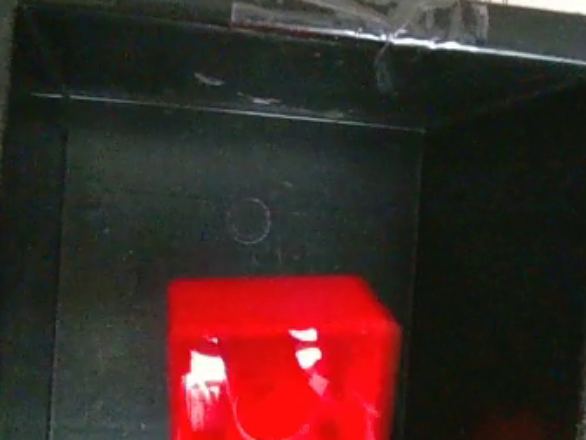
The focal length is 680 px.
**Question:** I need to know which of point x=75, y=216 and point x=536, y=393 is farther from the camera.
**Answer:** Point x=75, y=216.

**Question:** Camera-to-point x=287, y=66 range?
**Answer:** 133 millimetres.

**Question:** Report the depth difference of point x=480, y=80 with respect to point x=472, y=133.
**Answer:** -33 millimetres.

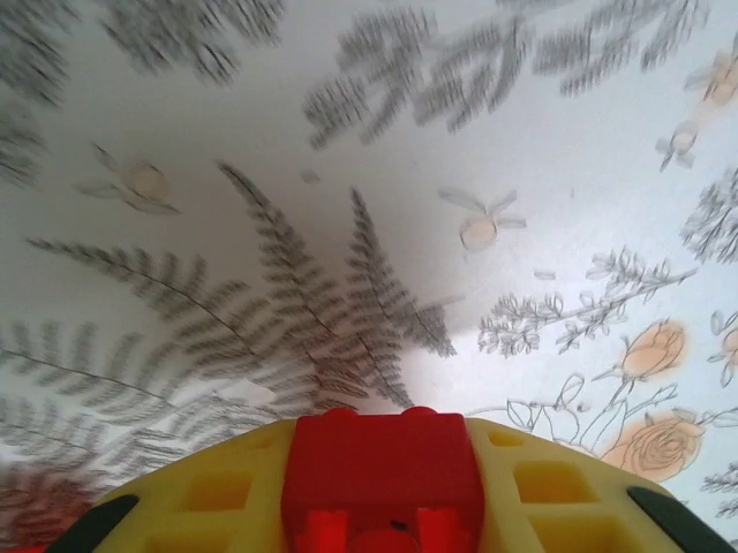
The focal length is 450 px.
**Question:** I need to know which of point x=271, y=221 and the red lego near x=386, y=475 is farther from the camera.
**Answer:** Point x=271, y=221.

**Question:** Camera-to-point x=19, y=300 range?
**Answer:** 98 millimetres.

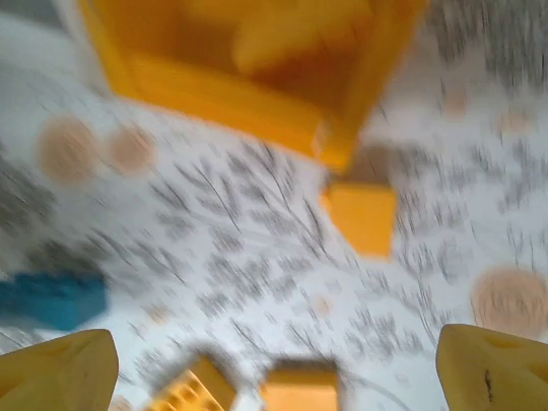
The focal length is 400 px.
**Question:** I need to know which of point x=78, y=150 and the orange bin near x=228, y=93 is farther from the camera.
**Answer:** Point x=78, y=150.

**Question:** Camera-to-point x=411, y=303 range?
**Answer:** 209 millimetres.

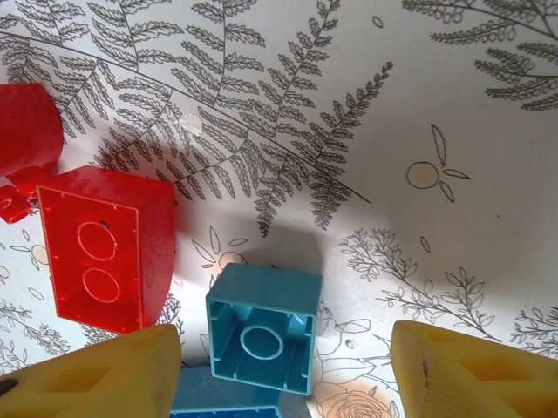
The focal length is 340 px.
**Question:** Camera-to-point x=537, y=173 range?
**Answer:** 87 millimetres.

